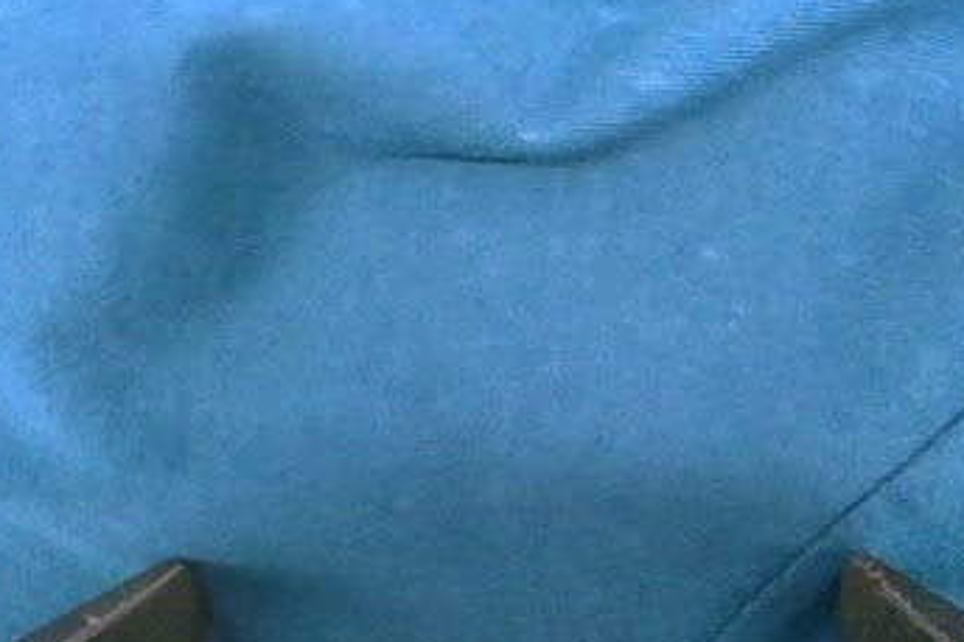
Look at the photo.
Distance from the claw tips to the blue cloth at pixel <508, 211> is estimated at 5.0 cm.
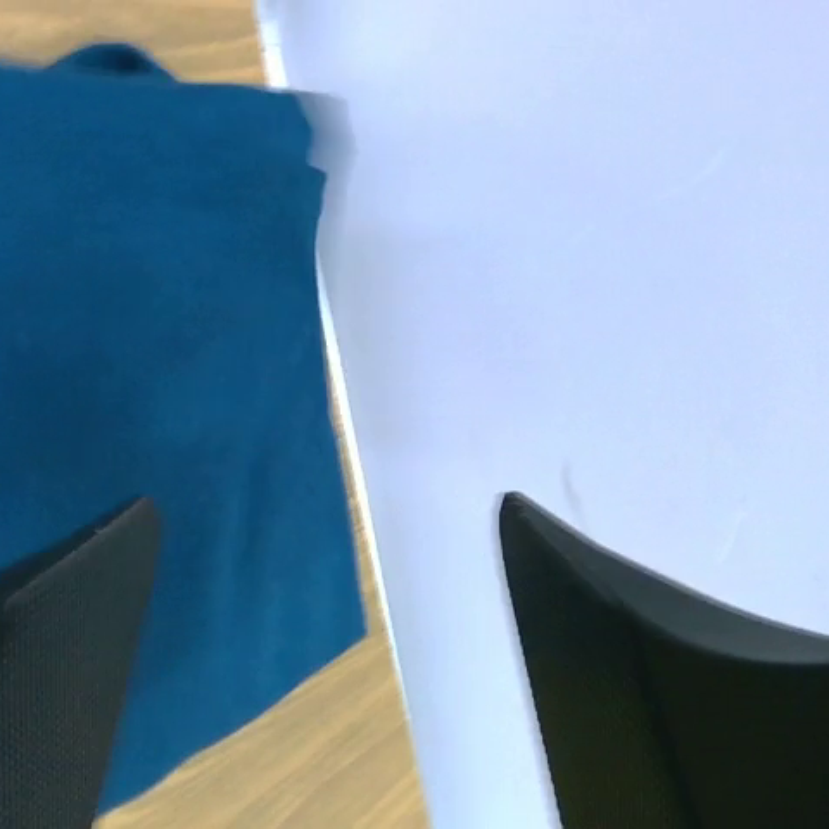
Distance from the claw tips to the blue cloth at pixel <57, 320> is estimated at 10.7 cm.
